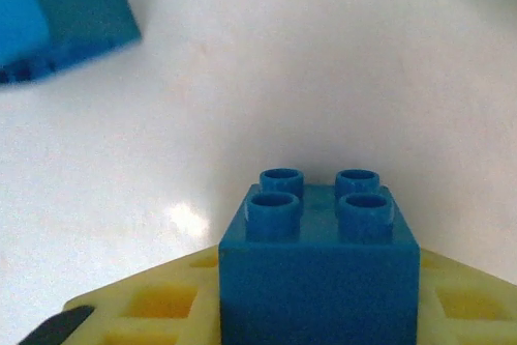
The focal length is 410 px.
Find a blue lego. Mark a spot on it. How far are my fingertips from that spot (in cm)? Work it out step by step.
Where the fingertips would meet: at (317, 263), depth ≈ 9.4 cm
Blue lego: at (318, 260), depth ≈ 6.4 cm
Forward = object depth − fingertip depth = 6.4 − 9.4 = -3.0 cm
Right of the fingertips ≈ 0.0 cm
Down from the fingertips ≈ -1.1 cm
Straight-line distance = √(forward² + right² + down²) = √((-3.0)² + 0.0² + (-1.1)²) = 3.2 cm
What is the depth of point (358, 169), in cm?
9.7
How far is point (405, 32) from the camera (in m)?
0.090
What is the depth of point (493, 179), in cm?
9.5
